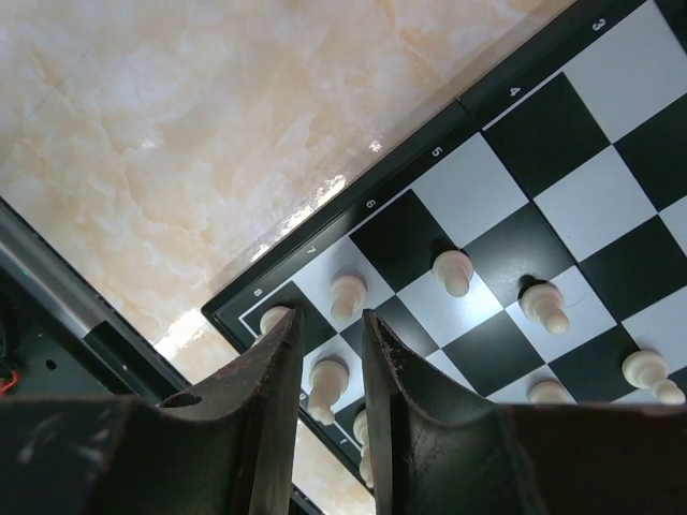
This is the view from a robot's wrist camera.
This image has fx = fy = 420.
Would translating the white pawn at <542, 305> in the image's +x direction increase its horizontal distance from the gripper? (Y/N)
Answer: Y.
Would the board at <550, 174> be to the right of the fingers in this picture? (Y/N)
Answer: Y.
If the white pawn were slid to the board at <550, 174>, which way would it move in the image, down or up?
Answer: Up.
